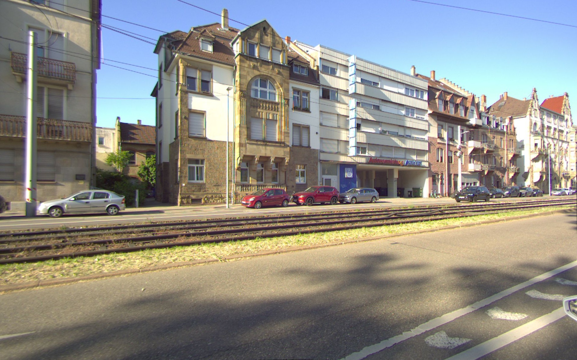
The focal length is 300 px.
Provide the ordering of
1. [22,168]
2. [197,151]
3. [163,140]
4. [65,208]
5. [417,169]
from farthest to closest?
1. [417,169]
2. [163,140]
3. [197,151]
4. [22,168]
5. [65,208]

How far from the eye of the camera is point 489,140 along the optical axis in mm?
53244

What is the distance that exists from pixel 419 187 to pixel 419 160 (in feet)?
13.0

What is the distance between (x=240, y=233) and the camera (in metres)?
9.17

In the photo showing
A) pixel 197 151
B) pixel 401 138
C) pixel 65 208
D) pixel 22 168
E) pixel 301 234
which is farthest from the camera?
pixel 401 138

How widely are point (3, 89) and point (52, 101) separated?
2341mm

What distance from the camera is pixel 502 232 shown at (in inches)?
340

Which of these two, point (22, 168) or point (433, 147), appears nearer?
point (22, 168)

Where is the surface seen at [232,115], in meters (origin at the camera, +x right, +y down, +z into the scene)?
(-5.17, -5.69, 26.08)

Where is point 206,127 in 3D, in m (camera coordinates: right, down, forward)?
(-7.09, -4.43, 24.95)

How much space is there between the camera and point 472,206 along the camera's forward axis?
836 inches

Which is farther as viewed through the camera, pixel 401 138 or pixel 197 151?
pixel 401 138

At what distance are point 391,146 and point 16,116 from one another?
1417 inches

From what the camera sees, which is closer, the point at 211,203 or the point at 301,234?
the point at 301,234

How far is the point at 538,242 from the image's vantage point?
288 inches

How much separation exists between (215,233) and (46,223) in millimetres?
7231

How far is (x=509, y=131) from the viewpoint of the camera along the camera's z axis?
57.1 meters

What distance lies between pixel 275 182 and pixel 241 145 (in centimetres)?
501

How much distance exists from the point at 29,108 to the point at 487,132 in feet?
202

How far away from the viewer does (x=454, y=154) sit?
4652cm

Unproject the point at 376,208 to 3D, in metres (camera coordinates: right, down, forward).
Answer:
(5.20, 1.55, 18.01)

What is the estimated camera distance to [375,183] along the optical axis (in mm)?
49337

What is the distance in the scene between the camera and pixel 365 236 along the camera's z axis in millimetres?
7610
